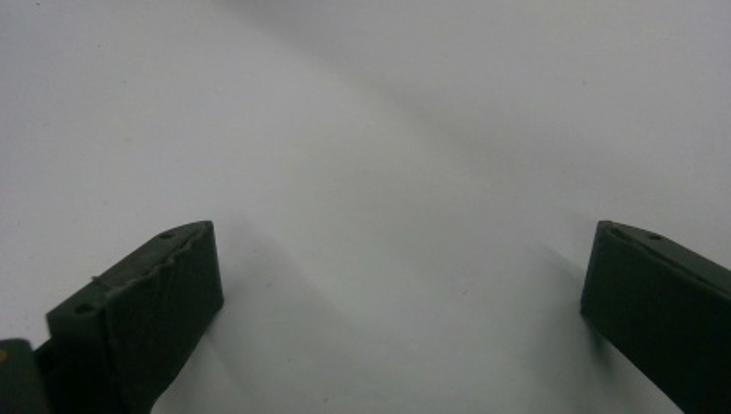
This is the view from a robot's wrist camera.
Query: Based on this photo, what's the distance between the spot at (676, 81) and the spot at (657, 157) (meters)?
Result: 0.038 meters.
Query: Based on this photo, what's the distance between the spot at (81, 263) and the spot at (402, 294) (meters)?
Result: 0.088 meters.
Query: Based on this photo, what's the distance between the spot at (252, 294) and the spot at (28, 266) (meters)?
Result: 0.062 meters.
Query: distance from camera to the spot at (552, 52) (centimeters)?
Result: 14.2 centimeters.
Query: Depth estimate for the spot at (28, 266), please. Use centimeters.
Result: 10.2 centimeters.
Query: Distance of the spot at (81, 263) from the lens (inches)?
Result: 4.0 inches.
